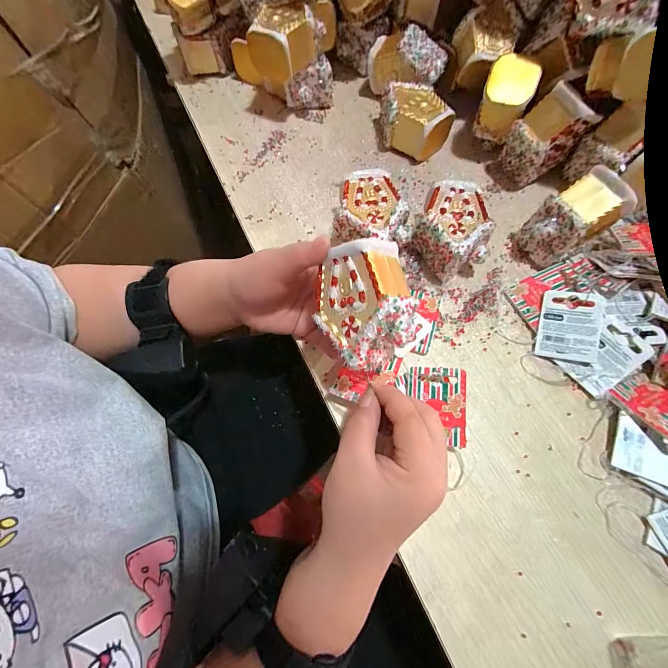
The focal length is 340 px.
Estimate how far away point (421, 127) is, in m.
0.357
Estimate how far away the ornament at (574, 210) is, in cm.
31.1
